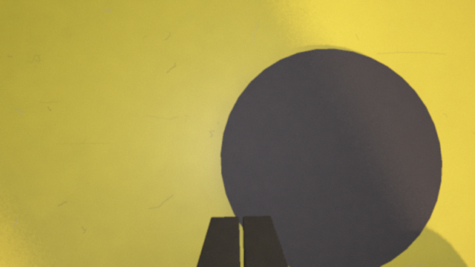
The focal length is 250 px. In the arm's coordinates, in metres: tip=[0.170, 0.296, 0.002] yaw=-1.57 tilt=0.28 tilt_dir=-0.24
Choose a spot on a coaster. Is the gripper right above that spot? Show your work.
Coaster: at (333, 159)
Spot straight below the gripper: (236, 225)
Gap right in the picture ~ 0.042 m
Gap up in the picture ~ 0.028 m
Picture right, in the arm's axes = (cos(yaw), sin(yaw)) = (cos(-1.57), sin(-1.57)) = (0.001, -1.000)
Picture up, in the arm's axes = (-sin(yaw), cos(yaw)) = (1.000, 0.001)
Move = gap right * picture right + gap up * picture up = 0.042 * (0.001, -1.000) + 0.028 * (1.000, 0.001) = (0.028, -0.042) m
Target = tip + move = (0.170, 0.296) + (0.028, -0.042) = (0.198, 0.254) m
Length of the move = sqrt(0.028**2 + (-0.042)**2) = 0.050 m
Lined up (within 0.02 m)? 0.050 >= 0.02, so no
